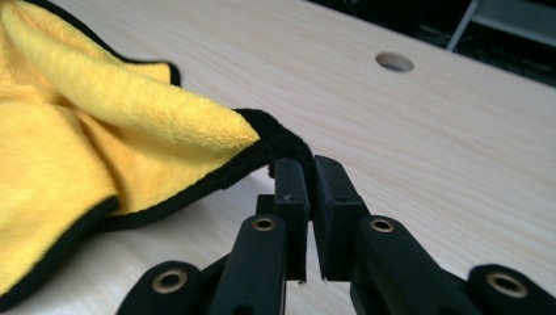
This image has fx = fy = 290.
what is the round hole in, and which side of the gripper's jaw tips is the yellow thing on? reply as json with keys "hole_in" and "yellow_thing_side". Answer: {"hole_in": "the wooden tabletop", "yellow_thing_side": "left"}
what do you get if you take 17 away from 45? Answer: 45 minus 17 is 28.
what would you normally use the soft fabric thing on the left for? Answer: it's normally used for wiping and drying surfaces.
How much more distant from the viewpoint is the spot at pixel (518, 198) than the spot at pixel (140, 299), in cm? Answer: ~18.2 centimetres
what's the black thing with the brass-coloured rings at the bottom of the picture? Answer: it's a robot-style gripper with two jaws.
